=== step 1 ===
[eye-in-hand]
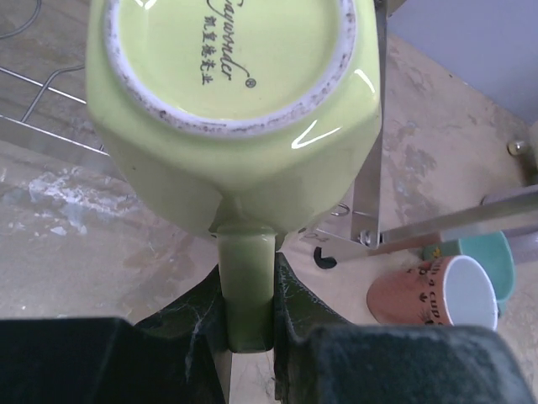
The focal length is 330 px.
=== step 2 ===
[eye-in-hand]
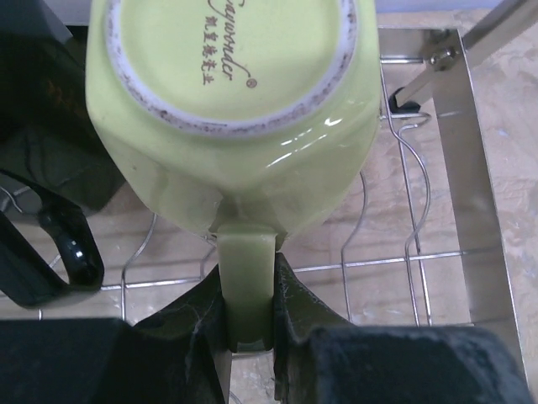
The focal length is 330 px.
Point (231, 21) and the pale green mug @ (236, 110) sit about 0.8 inches from each other.
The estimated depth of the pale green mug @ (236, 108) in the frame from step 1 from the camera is 2.7 inches.
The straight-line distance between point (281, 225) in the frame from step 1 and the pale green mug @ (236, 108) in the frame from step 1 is 1.3 inches.
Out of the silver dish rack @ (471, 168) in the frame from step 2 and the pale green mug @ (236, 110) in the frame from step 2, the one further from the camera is the silver dish rack.
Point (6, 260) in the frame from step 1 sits 7.5 inches from the camera.
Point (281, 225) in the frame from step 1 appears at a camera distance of 3.4 inches.
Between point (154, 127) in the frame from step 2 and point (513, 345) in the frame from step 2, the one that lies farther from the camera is point (513, 345) in the frame from step 2.
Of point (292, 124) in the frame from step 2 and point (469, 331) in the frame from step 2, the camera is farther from point (292, 124) in the frame from step 2.
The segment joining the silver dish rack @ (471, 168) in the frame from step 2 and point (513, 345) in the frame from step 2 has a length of 3.5 inches.
